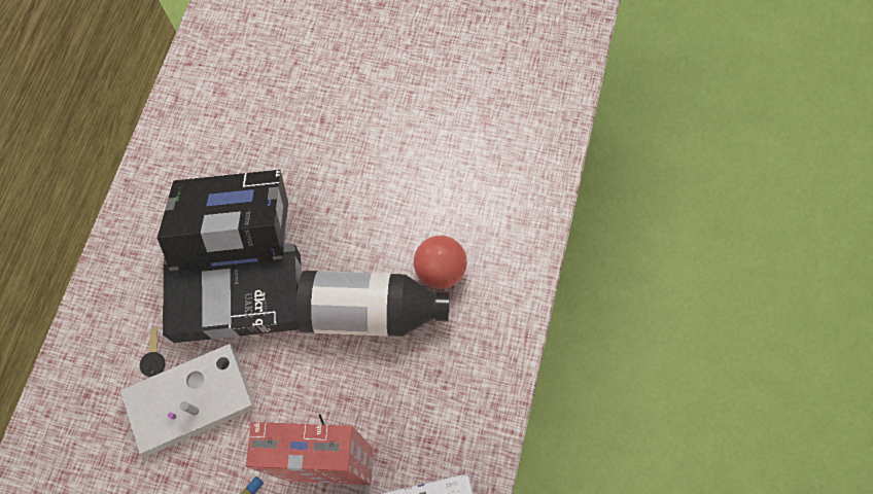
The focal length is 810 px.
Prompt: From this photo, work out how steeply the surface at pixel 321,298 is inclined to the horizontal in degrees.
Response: 10 deg.

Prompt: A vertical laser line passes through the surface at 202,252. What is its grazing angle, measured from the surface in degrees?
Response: 29 deg.

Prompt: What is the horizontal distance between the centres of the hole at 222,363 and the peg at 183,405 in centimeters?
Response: 5 cm.

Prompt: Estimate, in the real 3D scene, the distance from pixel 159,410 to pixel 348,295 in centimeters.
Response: 22 cm.

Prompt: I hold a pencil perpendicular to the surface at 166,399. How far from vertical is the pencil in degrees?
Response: 0 deg.

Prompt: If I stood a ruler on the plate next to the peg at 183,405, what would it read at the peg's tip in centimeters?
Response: 3 cm.

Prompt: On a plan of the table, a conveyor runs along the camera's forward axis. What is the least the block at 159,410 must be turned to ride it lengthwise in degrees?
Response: 70 deg.

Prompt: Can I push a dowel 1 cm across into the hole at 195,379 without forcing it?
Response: Yes.

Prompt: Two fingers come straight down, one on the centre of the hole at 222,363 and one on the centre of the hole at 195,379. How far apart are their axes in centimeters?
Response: 3 cm.

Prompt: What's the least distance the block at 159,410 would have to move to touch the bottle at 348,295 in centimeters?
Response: 7 cm.

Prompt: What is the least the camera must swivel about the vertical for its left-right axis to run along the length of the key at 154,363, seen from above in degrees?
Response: 78 deg.

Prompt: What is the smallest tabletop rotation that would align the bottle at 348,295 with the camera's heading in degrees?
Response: 83 deg.

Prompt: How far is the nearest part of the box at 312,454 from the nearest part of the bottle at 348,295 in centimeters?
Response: 11 cm.

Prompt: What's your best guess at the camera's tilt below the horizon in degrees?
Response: 70 deg.

